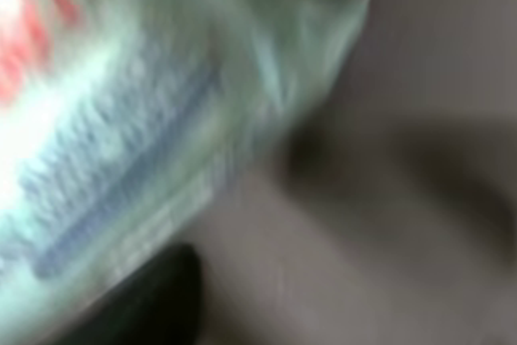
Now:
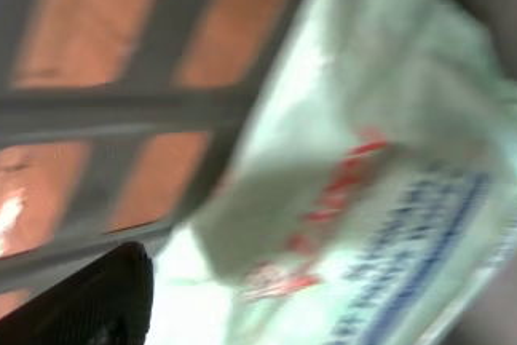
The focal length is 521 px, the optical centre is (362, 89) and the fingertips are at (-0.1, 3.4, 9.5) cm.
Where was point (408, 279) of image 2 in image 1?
[101, 191]
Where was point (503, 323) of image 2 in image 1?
[226, 245]
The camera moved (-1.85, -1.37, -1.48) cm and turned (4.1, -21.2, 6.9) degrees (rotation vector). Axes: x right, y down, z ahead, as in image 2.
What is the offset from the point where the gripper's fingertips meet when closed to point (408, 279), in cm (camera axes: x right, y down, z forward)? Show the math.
In image 1: (101, 191)
Lens distortion: small
Corrected for the turn = (101, 191) rotated by (-4.1, 21.2, -6.9) degrees = (325, 236)
Shift in x = 325 − 408 = -83 px
Pixels from centre = 325 − 362 = -37 px
Depth = (focal length × move right − pixels from centre × move ahead) ÷ shift = (521 × (-1.85) − (-37) × (-1.48)) ÷ (-83) = (-963.85 − 54.76) ÷ (-83) = -1018.61 ÷ (-83) = 12.3 cm
Right of the camera = (x − centre x) × depth ÷ focal length = (408 − 362) × 12.3 ÷ 521 = 1.1 cm
Down from the camera = (y − centre y) × depth ÷ focal length = (279 − 89) × 12.3 ÷ 521 = 4.5 cm
From the fingertips = (right, down, depth) − fingertips = (1.1, 4.5, 12.3) − (-0.1, 3.4, 9.5) = (1.2, 1.1, 2.8) cm
Between the fingers? no
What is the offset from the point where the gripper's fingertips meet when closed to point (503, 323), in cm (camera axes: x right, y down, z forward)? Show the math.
In image 1: (226, 245)
Lens distortion: small
Corrected for the turn = (226, 245) rotated by (-4.1, 21.2, -6.9) degrees = (443, 287)
Shift in x = 443 − 503 = -60 px
Pixels from centre = 443 − 362 = 81 px
Depth = (focal length × move right − pixels from centre × move ahead) ÷ shift = (521 × (-1.85) − 81 × (-1.48)) ÷ (-60) = (-963.85 − (-119.88)) ÷ (-60) = -843.97 ÷ (-60) = 14.1 cm
Right of the camera = (x − centre x) × depth ÷ focal length = (503 − 362) × 14.1 ÷ 521 = 3.8 cm
Down from the camera = (y − centre y) × depth ÷ focal length = (323 − 89) × 14.1 ÷ 521 = 6.3 cm
From the fingertips = (right, down, depth) − fingertips = (3.8, 6.3, 14.1) − (-0.1, 3.4, 9.5) = (3.9, 2.9, 4.6) cm
Between the fingers? no
